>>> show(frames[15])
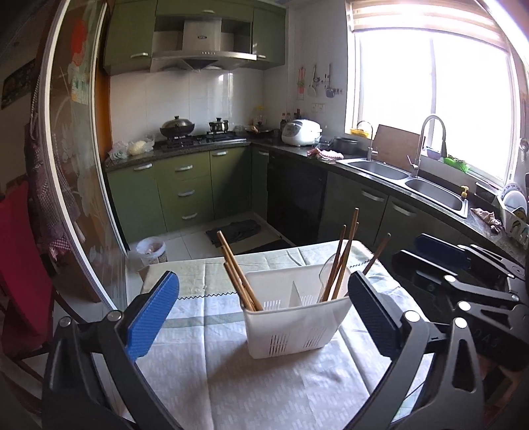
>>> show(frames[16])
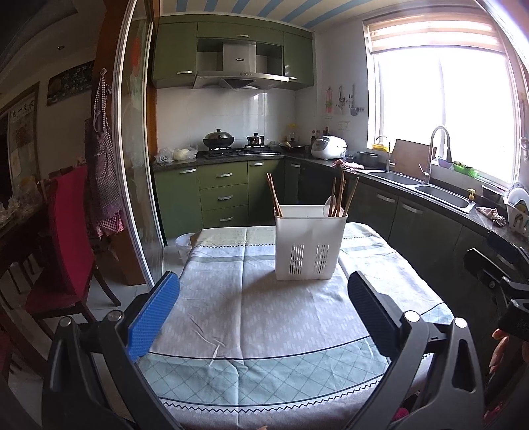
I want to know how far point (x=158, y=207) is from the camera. It's about 1.74 m away.
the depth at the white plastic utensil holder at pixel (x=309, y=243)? About 0.40 m.
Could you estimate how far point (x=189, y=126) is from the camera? Somewhere near 2.04 m.
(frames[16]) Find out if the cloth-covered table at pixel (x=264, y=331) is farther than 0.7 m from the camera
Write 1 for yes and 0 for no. 0
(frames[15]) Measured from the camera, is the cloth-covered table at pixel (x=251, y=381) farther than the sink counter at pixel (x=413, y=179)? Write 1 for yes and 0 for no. 0
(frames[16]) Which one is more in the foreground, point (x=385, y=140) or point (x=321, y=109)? It looks like point (x=385, y=140) is nearer.
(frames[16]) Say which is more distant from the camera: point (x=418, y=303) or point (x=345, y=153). That would be point (x=345, y=153).
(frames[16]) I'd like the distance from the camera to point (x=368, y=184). About 1.13 m from the camera.
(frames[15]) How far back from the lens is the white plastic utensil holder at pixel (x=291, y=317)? Close to 0.21 m.
